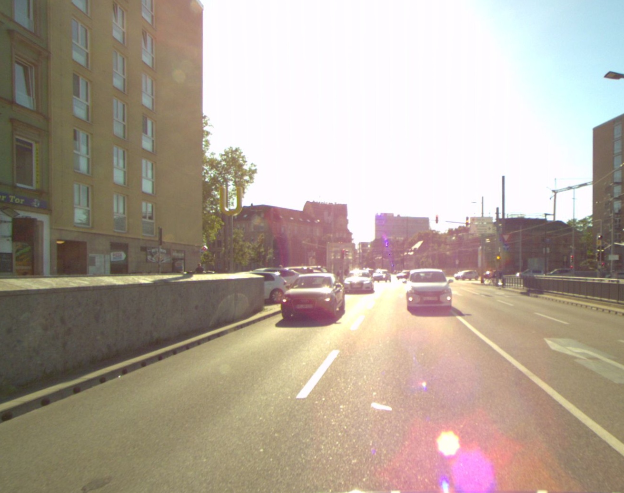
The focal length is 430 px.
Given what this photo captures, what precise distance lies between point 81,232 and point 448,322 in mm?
19591

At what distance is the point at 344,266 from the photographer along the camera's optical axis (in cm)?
3887

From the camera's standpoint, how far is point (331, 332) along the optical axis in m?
11.5

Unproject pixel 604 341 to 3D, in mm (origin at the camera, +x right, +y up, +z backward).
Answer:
(6956, -2253, -9027)

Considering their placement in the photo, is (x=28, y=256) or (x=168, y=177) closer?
(x=28, y=256)

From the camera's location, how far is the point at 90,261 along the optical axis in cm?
2514

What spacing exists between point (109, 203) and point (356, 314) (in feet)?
56.6

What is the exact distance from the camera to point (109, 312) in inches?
315

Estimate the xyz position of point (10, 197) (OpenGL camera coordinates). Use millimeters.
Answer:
(-11887, 1865, -20740)

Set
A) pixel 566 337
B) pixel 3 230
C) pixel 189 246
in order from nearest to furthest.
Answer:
pixel 566 337
pixel 3 230
pixel 189 246

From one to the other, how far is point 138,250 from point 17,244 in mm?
9038

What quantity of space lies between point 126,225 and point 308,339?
20855 mm

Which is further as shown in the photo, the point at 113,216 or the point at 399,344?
the point at 113,216

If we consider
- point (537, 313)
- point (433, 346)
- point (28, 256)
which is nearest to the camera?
point (433, 346)

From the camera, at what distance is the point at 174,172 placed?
33.6 meters

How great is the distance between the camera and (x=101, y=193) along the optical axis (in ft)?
85.4

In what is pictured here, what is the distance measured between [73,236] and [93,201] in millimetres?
2342

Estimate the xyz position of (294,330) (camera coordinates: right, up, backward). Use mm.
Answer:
(-354, -2346, -12112)

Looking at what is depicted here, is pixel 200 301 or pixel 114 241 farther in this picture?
pixel 114 241

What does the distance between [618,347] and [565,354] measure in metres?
1.35

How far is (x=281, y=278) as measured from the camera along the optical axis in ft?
67.8

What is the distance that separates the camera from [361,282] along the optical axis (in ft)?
88.3

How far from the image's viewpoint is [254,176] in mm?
55206
